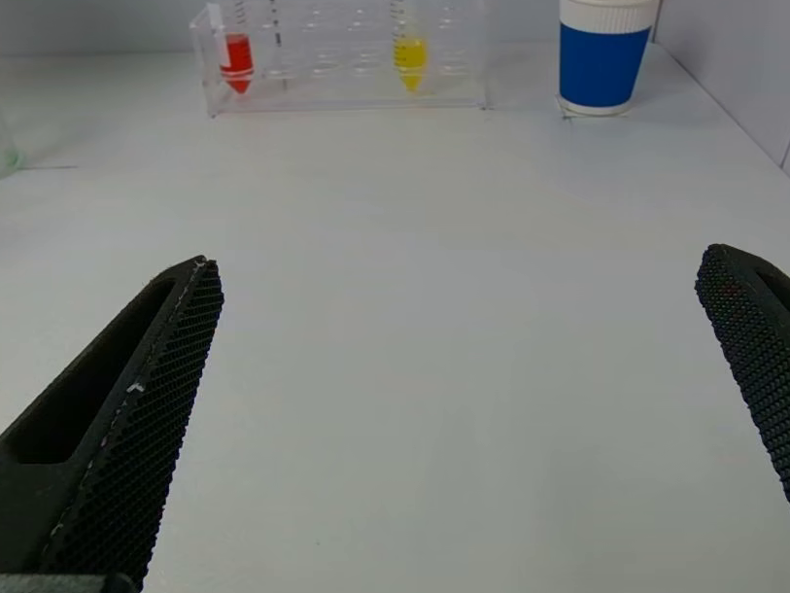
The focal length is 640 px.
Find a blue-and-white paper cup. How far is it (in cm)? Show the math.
Location: (611, 5)
Opposite edges: (560, 45), (646, 46)
Apparent size = √((646 - 560)² + (46 - 45)²) = 86 px
True size ≈ 6.2 cm
Distance = focal length · true size / apparent size = 640 · 6.2 / 86 = 46.1 cm
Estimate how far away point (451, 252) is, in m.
0.365
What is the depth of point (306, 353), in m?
0.304
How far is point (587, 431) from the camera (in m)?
0.263
